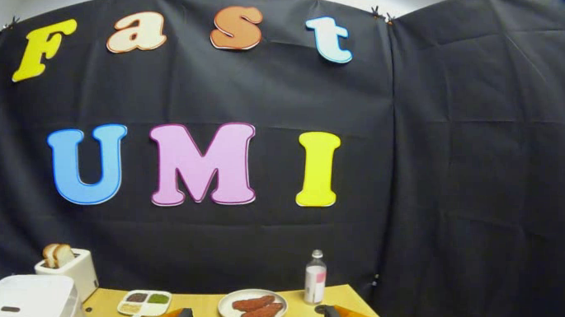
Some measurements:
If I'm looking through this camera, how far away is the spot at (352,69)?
1094 mm.

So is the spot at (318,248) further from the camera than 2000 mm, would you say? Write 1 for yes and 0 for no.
0

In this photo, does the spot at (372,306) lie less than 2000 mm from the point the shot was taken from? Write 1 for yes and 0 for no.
1

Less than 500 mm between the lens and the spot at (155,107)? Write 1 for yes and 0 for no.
0

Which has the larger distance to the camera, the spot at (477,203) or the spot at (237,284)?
The spot at (237,284).

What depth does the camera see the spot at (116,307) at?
569 mm.

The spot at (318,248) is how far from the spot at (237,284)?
360 mm.

